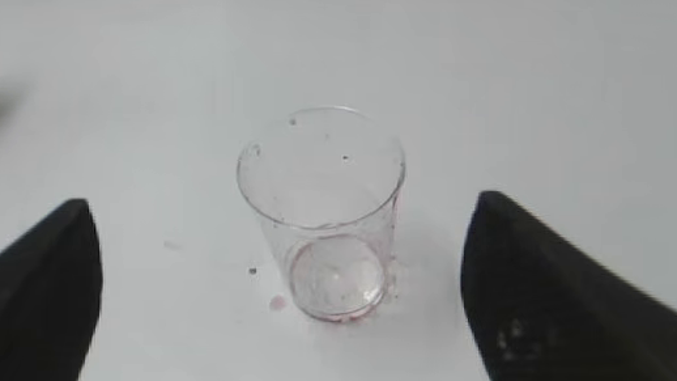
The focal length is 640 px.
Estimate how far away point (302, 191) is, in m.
0.370
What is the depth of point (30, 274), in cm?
9.0
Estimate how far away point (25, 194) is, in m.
0.404
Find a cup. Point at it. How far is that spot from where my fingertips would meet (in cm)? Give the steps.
Where the fingertips would meet: at (284, 251), depth ~ 12.1 cm
Cup: at (322, 212), depth ~ 36.2 cm
Ahead = object depth - fingertip depth = 36.2 - 12.1 = 24.1 cm
Right of the fingertips ~ 1.9 cm
Down from the fingertips ~ 2.9 cm
Total distance = sqrt(ahead**2 + right**2 + down**2) = sqrt(24.1**2 + 1.9**2 + 2.9**2) = 24.3 cm
